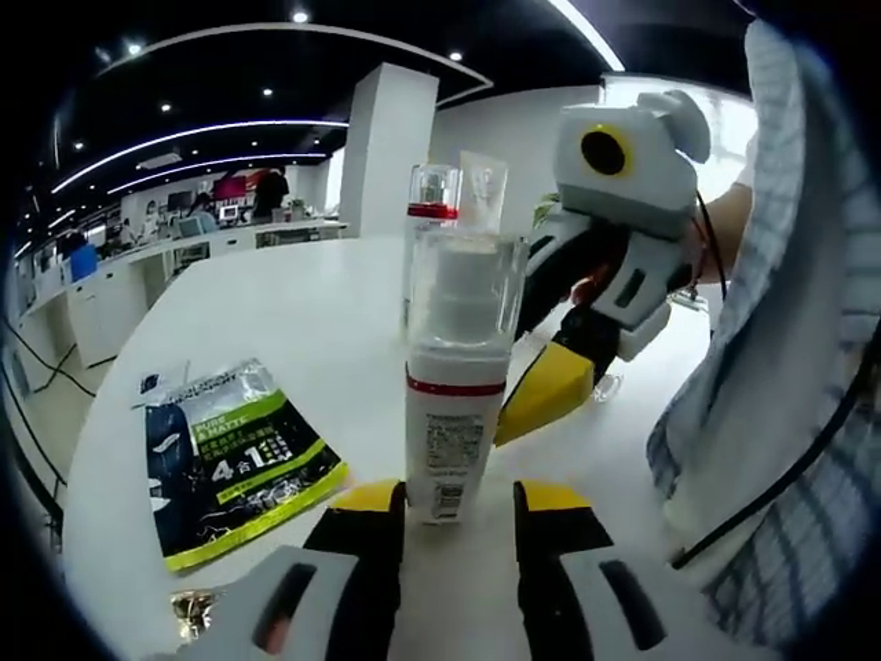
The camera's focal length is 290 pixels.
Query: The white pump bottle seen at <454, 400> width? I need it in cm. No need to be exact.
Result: 3 cm
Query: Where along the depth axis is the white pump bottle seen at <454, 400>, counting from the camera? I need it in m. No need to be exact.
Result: 0.08 m
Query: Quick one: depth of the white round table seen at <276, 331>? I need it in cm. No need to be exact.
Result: 27 cm
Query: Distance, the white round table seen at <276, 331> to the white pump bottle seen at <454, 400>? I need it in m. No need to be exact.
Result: 0.27 m
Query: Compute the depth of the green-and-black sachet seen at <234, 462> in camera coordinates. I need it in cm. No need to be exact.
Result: 12 cm
